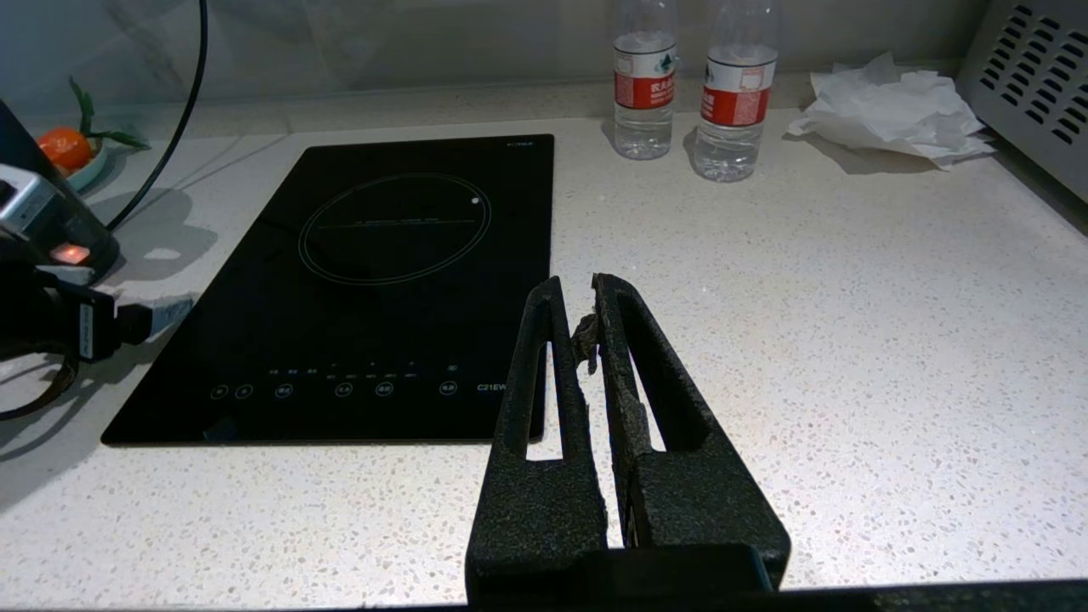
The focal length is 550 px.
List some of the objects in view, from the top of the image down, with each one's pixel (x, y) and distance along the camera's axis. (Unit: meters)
1. clear plastic water bottle: [645, 53]; 0.539 m
2. clear plastic water bottle: [742, 58]; 0.494 m
3. gray vented metal appliance: [1023, 73]; 0.535 m
4. crumpled white paper: [920, 113]; 0.577 m
5. orange fruit: [65, 147]; 0.643 m
6. small bowl: [80, 179]; 0.628 m
7. black induction cooktop: [380, 292]; 0.471 m

